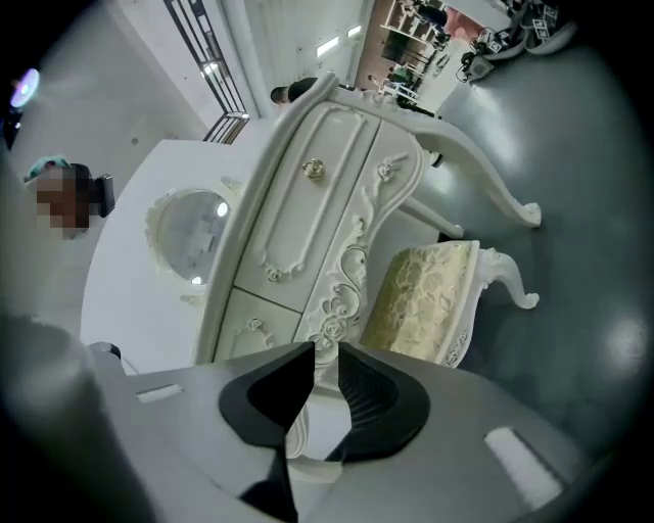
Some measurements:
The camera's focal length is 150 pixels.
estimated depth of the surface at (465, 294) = 18.2 centimeters
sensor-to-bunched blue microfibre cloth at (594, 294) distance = no bunched blue microfibre cloth in this image
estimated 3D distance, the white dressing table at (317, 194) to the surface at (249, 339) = 24.4 centimeters
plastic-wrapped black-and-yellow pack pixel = not in the image
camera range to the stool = 22.9 centimeters
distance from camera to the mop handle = can't see any mop handle
